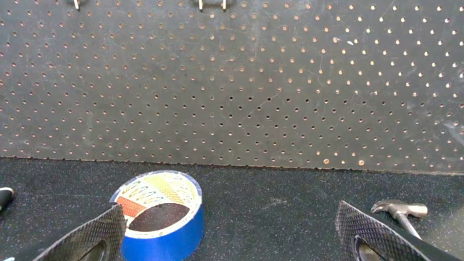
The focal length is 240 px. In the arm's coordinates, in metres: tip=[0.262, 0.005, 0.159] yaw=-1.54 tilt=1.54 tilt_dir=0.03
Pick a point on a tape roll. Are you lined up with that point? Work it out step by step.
Tape roll: at (158, 196)
Going straight down, the gripper lands: below the image
Gap right in the image ≈ -0.088 m
Gap up in the image ≈ 0.136 m
Image right, in the arm's axes = (cos(yaw), sin(yaw)) = (cos(-1.54), sin(-1.54)) = (0.031, -1.000)
Image up, in the arm's axes = (-sin(yaw), cos(yaw)) = (1.000, 0.031)
Move = gap right · image right + gap up · image up = -0.088 · (0.031, -1.000) + 0.136 · (1.000, 0.031) = (0.133, 0.092) m
Target = tip + move = (0.262, 0.005) + (0.133, 0.092) = (0.395, 0.097) m
Length of the move = √(0.133² + 0.092²) = 0.162 m
Lined up (within 0.02 m)? 0.162 ≥ 0.02, so no
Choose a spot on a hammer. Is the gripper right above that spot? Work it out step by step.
Hammer: at (395, 206)
Going straight down, the gripper lands: below the image
Gap right in the image ≈ 0.191 m
Gap up in the image ≈ 0.125 m
Image right, in the arm's axes = (cos(yaw), sin(yaw)) = (cos(-1.54), sin(-1.54)) = (0.031, -1.000)
Image up, in the arm's axes = (-sin(yaw), cos(yaw)) = (1.000, 0.031)
Move = gap right · image right + gap up · image up = 0.191 · (0.031, -1.000) + 0.125 · (1.000, 0.031) = (0.131, -0.187) m
Target = tip + move = (0.262, 0.005) + (0.131, -0.187) = (0.393, -0.182) m
Length of the move = √(0.131² + (-0.187)²) = 0.228 m
Lined up (within 0.02 m)? 0.228 ≥ 0.02, so no
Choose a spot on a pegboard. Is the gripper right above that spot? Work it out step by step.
Pegboard: at (295, 83)
Going straight down, the gripper lands: below the image
Gap right in the image ≈ 0.082 m
Gap up in the image ≈ 0.237 m
Image right, in the arm's axes = (cos(yaw), sin(yaw)) = (cos(-1.54), sin(-1.54)) = (0.031, -1.000)
Image up, in the arm's axes = (-sin(yaw), cos(yaw)) = (1.000, 0.031)
Move = gap right · image right + gap up · image up = 0.082 · (0.031, -1.000) + 0.237 · (1.000, 0.031) = (0.240, -0.075) m
Target = tip + move = (0.262, 0.005) + (0.240, -0.075) = (0.502, -0.070) m
Length of the move = √(0.240² + (-0.075)²) = 0.251 m
Lined up (within 0.02 m)? 0.251 ≥ 0.02, so no
